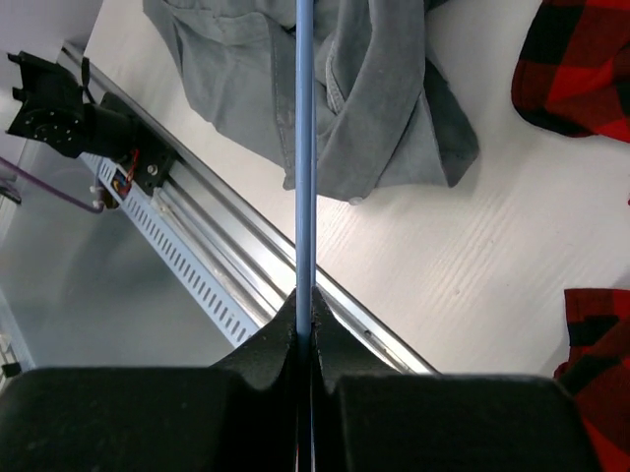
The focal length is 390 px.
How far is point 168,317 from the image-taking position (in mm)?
468

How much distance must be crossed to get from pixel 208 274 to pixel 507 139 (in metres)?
0.33

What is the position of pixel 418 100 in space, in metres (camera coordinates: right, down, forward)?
(0.068, -0.091, 0.252)

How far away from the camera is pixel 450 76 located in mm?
304

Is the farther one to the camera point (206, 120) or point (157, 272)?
point (157, 272)

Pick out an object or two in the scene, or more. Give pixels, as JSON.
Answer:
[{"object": "hanger", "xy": [303, 147]}]

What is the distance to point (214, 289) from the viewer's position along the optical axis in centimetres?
42.9

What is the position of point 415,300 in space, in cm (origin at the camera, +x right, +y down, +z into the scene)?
(8.1, 4.9, 30.9)

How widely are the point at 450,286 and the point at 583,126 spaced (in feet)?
0.45

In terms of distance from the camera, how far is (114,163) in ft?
1.83

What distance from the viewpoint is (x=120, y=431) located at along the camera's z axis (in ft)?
0.10

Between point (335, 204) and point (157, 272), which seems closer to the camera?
point (335, 204)

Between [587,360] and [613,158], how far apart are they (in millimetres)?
129

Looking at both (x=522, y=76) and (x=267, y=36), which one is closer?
(x=522, y=76)

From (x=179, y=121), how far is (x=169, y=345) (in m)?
0.28

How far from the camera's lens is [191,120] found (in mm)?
472

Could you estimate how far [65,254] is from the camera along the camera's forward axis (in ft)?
2.02

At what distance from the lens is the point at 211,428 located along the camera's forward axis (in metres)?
0.03
